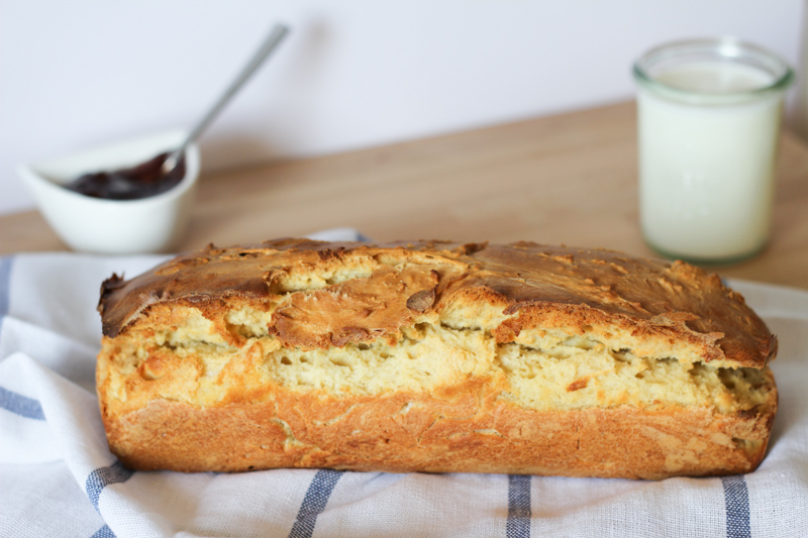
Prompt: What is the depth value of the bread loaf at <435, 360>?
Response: About 43.5 centimeters

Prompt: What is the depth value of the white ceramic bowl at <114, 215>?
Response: About 56.5 centimeters

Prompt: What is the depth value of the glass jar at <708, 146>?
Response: About 52.9 centimeters

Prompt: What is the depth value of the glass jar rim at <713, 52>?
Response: About 55.4 centimeters

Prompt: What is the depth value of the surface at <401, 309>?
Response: About 43.3 centimeters

